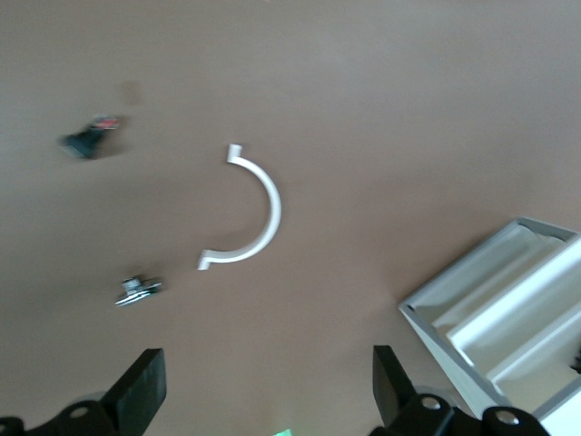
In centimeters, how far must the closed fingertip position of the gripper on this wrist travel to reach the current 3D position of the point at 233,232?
39.7

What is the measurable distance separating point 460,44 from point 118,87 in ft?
1.662

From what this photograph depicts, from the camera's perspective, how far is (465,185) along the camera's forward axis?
60.9 centimetres

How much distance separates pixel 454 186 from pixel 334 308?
11.71 inches

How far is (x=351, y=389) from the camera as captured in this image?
684mm

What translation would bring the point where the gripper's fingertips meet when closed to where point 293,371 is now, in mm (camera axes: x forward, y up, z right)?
(481, -214, 11)

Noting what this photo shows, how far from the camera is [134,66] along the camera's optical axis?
0.461m

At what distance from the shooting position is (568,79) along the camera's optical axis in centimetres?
59.2

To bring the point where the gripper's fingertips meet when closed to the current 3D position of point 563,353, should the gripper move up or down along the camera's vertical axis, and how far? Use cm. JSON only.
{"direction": "down", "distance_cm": 11.0}

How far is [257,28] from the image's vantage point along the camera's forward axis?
47.8 centimetres

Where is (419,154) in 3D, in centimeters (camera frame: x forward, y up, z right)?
(57.7, 11.0, 20.8)

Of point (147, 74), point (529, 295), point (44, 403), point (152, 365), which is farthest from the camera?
point (44, 403)

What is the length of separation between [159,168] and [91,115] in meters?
0.108

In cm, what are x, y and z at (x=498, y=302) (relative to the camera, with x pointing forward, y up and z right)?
(49.1, -11.2, 28.9)

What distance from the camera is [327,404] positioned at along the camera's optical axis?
2.240 ft

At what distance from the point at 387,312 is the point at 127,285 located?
44.7cm

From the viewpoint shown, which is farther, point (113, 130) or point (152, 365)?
point (113, 130)

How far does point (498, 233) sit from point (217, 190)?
50.3 centimetres

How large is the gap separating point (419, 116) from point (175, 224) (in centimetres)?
41.7

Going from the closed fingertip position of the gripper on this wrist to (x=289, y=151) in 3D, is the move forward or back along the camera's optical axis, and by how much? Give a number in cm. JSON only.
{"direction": "forward", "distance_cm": 36.8}

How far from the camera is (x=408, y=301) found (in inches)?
25.05

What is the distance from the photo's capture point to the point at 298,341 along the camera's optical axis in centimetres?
62.8

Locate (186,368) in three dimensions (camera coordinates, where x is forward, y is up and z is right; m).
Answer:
(0.599, -0.250, -0.183)

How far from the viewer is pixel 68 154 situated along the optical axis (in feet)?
1.553

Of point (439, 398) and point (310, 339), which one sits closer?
point (439, 398)

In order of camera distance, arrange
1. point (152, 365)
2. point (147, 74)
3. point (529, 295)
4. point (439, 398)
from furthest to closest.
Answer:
point (529, 295) → point (147, 74) → point (152, 365) → point (439, 398)

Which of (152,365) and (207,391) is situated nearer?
(152,365)
